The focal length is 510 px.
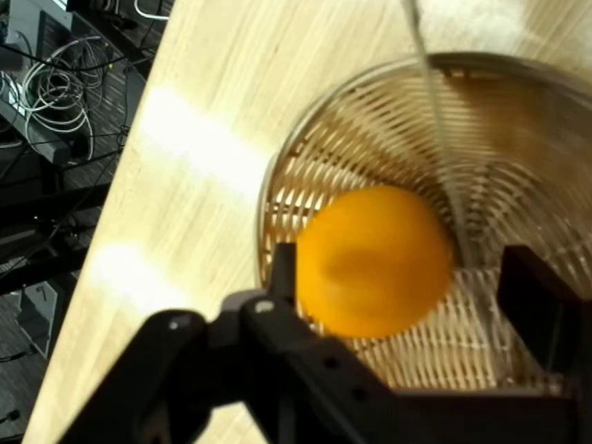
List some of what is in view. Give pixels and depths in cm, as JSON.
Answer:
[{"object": "orange", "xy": [375, 261], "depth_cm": 16.8}]

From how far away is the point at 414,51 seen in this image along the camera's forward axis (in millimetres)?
204

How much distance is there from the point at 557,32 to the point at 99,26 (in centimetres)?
168.9

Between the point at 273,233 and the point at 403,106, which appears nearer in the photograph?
the point at 403,106

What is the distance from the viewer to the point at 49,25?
69.37 inches

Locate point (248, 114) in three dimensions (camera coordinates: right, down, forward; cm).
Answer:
(-2.4, -5.5, 26.1)

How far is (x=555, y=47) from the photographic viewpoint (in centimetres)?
17.6

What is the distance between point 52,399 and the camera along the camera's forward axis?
0.48 meters

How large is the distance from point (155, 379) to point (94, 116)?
6.143 ft

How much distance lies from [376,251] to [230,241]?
0.14m

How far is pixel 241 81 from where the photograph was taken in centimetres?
25.8

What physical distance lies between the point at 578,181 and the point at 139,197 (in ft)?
0.83

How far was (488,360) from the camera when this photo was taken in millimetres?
210

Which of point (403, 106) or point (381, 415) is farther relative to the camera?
point (403, 106)

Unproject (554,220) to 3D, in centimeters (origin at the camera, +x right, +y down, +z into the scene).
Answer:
(9.5, -0.1, 18.3)

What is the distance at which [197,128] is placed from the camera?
0.28 m

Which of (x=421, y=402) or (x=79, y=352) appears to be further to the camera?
(x=79, y=352)

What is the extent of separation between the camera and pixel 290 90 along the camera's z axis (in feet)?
0.80
